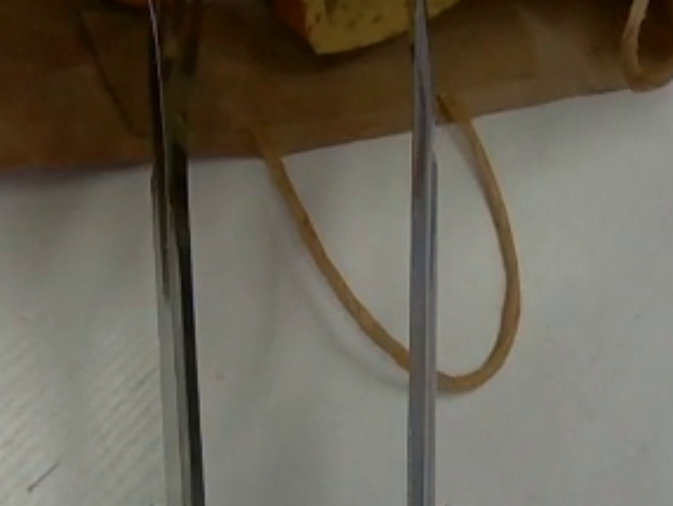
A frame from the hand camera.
Prompt: What's the distance from my viewpoint to pixel (417, 321)?
Response: 27.1 cm

Prompt: Determine the distance from pixel (467, 111) to pixel (570, 361).
Response: 9.1 cm

Prompt: please estimate depth for pixel (467, 111)
Response: 31.6 cm

Prompt: At what distance from the camera does pixel (460, 163) appear?
Response: 30.7 cm

Prompt: I want to know how far pixel (540, 217) is from the camera.
Response: 30.9 cm

Prompt: Order pixel (561, 27) and pixel (570, 361) by distance to the camera: which is closest?
Response: pixel (570, 361)

Prompt: Compute the depth of pixel (318, 43) in camera coordinates.
Response: 28.0 cm

